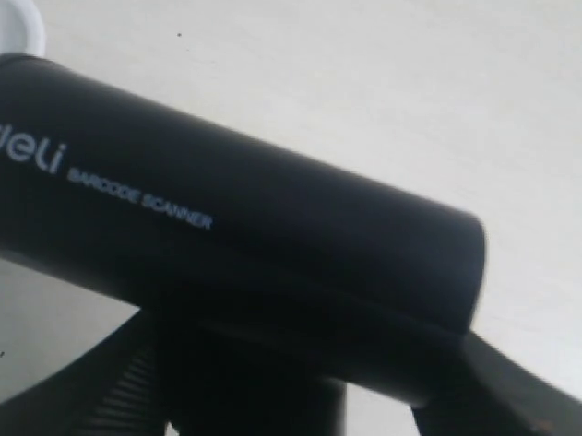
Measure the spot at (11, 21) to the spot at (243, 284), straight line. [millimetres] A rough figure will do.
205
If you measured from the camera, would the spot at (11, 21) or the scanner at (227, 245) be closer?
scanner at (227, 245)
i need the depth for the spot at (274, 98)
[millimetres] A rough figure will do.
230
